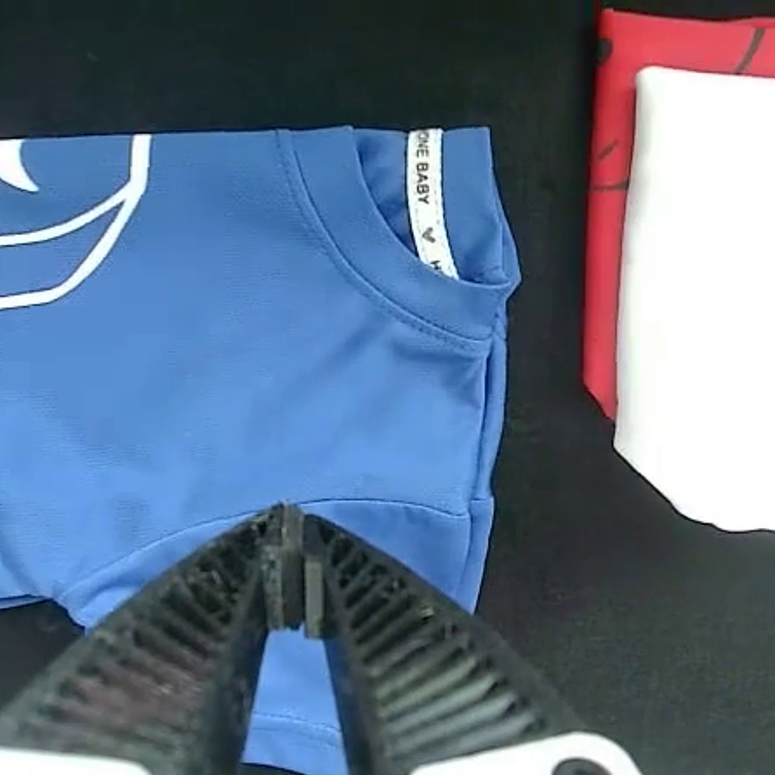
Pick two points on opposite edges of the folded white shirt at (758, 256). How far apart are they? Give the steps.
True span ~ 14.5 cm
Opposite edges: (751, 528), (764, 79)
Span in pixels = sqrt((764 - 751)**2 + (528 - 79)**2) = 449 px
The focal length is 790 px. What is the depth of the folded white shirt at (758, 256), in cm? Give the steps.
Depth = focal length * true span / span in pixels = 790 * 14.5 / 449 = 25.5 cm
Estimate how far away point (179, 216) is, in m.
0.265
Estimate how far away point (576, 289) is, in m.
0.283
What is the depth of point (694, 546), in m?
0.289
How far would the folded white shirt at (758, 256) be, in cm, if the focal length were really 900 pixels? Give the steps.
Depth = focal length * true span / span in pixels = 900 * 14.5 / 449 = 29.1 cm
